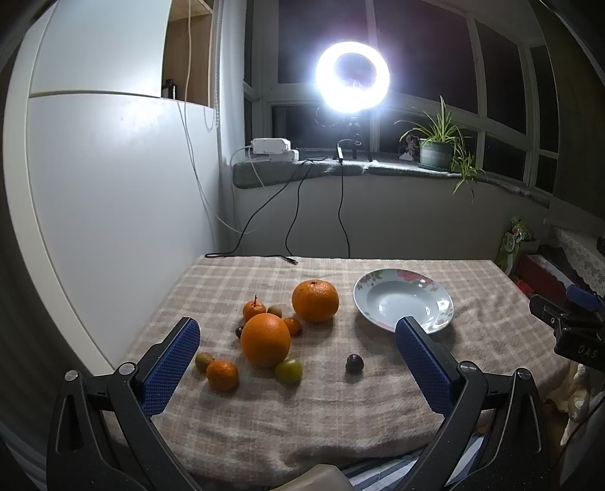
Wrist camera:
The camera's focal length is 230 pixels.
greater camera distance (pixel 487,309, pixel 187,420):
pixel 487,309
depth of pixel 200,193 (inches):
23.3
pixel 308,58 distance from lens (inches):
43.5
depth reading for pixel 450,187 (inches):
27.1
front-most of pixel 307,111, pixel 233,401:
pixel 233,401
